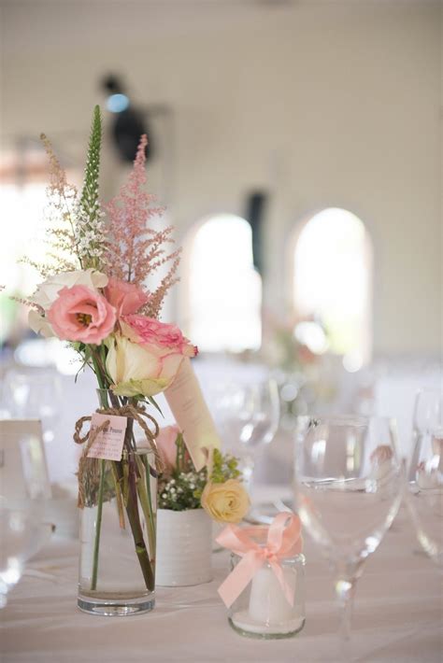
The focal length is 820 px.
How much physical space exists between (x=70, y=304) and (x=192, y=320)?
831cm

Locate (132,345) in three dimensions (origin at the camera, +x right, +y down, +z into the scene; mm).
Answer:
(-87, 14, 805)

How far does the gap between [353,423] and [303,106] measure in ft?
27.3

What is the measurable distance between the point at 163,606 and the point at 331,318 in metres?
8.04

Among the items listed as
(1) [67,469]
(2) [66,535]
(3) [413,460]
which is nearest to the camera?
(3) [413,460]

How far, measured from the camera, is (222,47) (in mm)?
8828

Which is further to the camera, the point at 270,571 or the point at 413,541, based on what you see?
the point at 413,541

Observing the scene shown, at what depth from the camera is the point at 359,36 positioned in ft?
28.1

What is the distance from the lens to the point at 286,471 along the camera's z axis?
2.09 m

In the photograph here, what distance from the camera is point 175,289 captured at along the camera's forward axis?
891 cm

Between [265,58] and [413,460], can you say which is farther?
[265,58]

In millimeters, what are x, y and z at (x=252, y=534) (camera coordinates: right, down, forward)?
(33, 212, 859)

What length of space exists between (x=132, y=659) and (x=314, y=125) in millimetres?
8291

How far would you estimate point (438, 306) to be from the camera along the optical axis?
8445 mm

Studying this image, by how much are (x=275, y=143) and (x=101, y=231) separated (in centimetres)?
807

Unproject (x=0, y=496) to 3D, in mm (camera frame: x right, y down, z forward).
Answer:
(-225, 168, 835)

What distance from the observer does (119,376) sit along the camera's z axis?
0.81 m

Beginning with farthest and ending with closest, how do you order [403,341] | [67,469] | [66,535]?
[403,341] > [67,469] > [66,535]

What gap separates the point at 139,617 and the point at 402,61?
8522 mm

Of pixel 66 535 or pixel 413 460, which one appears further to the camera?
pixel 66 535

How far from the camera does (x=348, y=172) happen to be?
852 centimetres

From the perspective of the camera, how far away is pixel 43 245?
88 centimetres

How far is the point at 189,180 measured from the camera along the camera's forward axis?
8.89 m
